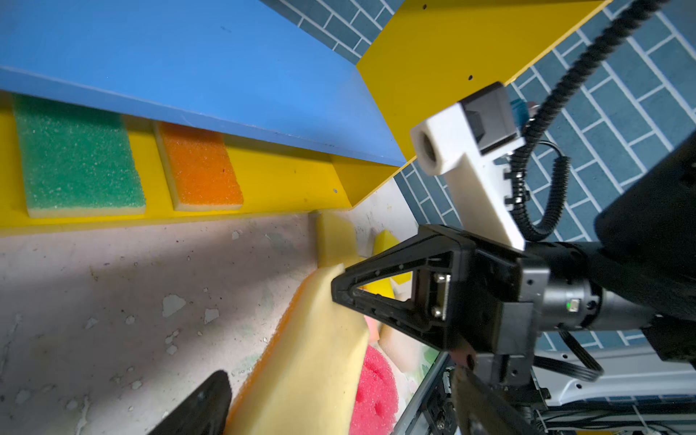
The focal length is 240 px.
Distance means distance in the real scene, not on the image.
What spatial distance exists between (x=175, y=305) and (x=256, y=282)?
86 millimetres

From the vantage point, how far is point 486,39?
12.77 inches

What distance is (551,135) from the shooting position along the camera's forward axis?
0.555 meters

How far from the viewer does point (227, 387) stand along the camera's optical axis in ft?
0.291

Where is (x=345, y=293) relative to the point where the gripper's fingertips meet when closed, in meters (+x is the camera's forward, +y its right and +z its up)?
(0.054, 0.005, 0.019)

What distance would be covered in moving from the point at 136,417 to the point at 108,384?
0.106 ft

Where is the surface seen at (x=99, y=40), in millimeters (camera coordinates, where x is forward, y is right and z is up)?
(140, -137, 107)

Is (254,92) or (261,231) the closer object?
(254,92)

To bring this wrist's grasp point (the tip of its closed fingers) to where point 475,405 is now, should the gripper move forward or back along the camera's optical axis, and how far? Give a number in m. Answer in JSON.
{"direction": "back", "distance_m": 0.019}

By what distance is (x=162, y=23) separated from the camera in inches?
7.01

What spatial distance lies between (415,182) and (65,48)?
2.466 ft

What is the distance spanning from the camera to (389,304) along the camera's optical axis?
0.151 metres

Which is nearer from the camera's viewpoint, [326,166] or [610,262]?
[610,262]

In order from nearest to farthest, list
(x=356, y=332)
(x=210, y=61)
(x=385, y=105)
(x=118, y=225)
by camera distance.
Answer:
(x=356, y=332), (x=210, y=61), (x=118, y=225), (x=385, y=105)

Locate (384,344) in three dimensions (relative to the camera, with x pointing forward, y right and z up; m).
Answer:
(0.389, 0.071, -0.158)

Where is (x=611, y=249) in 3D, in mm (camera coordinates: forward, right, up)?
(124, 139, -5)

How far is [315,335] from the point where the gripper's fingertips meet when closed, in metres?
0.034

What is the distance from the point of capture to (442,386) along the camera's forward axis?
1.410 feet

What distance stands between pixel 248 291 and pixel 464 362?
0.775ft

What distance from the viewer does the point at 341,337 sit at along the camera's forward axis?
14.0 cm

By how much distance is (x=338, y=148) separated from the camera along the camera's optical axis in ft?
0.910

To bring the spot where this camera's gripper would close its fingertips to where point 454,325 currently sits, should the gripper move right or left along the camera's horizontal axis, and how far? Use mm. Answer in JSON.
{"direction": "right", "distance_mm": 65}

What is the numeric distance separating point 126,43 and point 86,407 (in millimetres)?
232

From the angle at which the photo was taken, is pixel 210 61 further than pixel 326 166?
No

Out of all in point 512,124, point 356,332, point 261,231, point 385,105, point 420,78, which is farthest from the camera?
point 385,105

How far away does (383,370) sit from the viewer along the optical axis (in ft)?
1.065

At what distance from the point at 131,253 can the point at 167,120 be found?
0.138 meters
